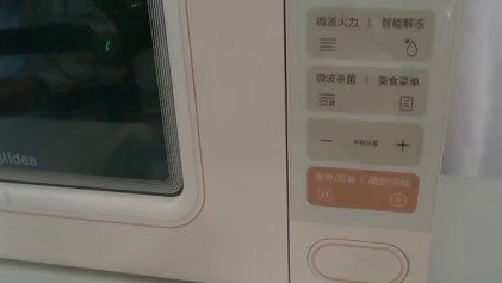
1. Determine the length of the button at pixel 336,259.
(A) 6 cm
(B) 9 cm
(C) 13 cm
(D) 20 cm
A
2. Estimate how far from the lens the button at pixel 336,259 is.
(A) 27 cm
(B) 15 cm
A
